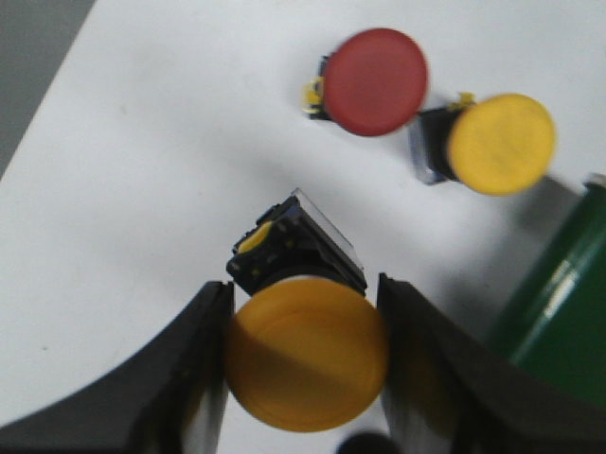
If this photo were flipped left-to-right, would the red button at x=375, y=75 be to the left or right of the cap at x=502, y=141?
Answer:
right
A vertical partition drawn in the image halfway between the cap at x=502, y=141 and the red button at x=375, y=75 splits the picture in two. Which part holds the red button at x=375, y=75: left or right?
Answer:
left
